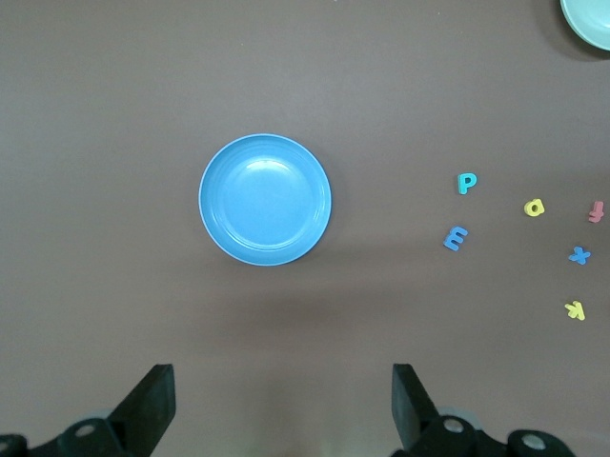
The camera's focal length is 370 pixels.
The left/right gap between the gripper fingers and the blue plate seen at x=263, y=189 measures 5.9 cm to the left.
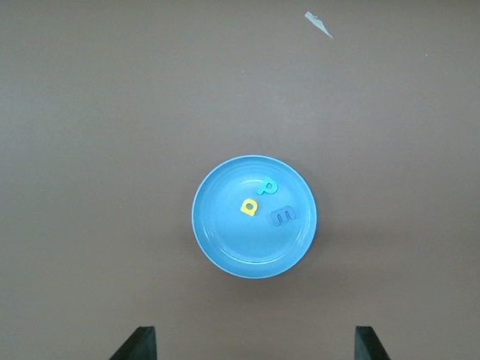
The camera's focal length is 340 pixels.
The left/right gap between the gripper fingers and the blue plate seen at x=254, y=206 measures 2.8 cm to the left.
